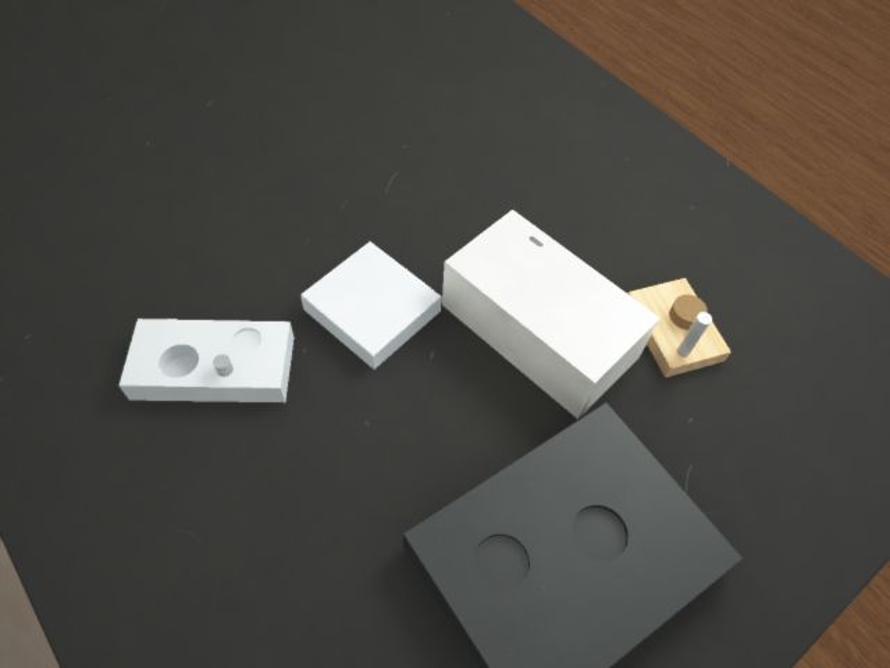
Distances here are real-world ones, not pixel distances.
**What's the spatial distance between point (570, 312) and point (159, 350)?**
29.3 cm

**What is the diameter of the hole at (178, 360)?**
2.8 cm

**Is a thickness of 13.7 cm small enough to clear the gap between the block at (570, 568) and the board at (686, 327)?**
no

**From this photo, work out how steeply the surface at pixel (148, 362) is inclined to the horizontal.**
0°

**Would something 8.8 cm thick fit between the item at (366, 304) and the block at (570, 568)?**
yes

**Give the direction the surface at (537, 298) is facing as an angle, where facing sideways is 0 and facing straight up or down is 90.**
90°

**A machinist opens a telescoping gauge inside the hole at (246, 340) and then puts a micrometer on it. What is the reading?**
2.2 cm

